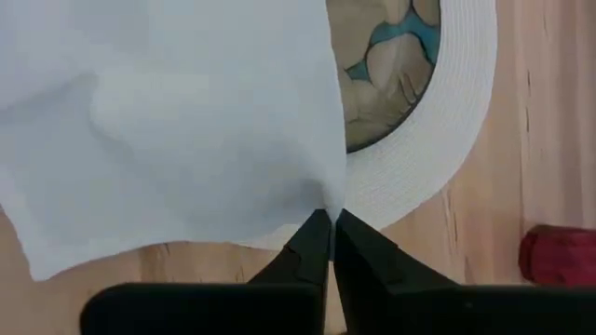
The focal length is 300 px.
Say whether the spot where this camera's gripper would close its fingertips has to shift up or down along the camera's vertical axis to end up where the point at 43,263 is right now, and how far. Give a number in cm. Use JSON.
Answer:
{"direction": "down", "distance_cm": 4.2}

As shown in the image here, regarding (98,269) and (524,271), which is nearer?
(98,269)

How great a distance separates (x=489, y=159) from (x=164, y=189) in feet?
0.957

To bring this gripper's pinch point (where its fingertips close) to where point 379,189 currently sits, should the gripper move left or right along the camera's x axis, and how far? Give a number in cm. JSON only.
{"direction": "right", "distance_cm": 5.8}

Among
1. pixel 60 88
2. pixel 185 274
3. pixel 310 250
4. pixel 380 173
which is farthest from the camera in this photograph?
pixel 380 173

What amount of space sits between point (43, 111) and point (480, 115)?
346 millimetres

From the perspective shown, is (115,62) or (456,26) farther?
(456,26)

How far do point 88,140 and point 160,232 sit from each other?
0.074 m

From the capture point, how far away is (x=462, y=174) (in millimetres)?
285

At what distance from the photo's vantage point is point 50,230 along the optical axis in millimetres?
191

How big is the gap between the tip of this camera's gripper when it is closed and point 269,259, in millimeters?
139

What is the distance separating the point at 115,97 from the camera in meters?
0.186

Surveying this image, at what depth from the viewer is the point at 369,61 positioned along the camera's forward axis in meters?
0.243

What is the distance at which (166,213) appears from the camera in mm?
201

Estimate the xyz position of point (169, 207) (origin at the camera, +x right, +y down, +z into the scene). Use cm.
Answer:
(-8.6, 2.6, 20.0)

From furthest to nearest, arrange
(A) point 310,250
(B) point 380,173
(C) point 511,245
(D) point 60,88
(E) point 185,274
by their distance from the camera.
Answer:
(C) point 511,245 > (B) point 380,173 > (E) point 185,274 > (D) point 60,88 > (A) point 310,250

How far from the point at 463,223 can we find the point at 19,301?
0.347 m

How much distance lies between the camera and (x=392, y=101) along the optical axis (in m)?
0.240

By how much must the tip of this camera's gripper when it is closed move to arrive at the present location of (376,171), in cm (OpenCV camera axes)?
(5.5, -1.6, 14.9)

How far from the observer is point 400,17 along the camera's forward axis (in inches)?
9.84

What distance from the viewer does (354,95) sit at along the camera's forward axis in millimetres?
237

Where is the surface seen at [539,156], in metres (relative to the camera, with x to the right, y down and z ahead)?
(0.251, -0.013, 0.313)

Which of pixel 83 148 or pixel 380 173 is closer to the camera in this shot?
pixel 83 148

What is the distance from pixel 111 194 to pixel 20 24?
0.110 meters

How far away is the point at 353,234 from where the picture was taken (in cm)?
8.2

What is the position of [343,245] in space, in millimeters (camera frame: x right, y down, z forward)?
(12, 21, 85)

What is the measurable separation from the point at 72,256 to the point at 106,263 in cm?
2.1
